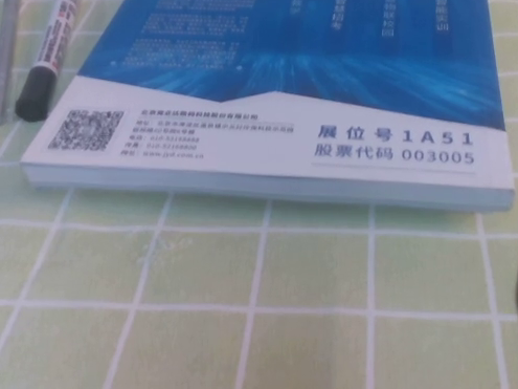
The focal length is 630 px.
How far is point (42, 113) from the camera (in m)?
0.344
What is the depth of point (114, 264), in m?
0.274
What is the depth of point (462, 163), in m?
0.270
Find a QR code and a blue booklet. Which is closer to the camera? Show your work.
QR code: pixel (87, 130), depth ≈ 29.2 cm
Blue booklet: pixel (294, 43), depth ≈ 33.6 cm
Comparison: 29.2 < 33.6
Answer: QR code
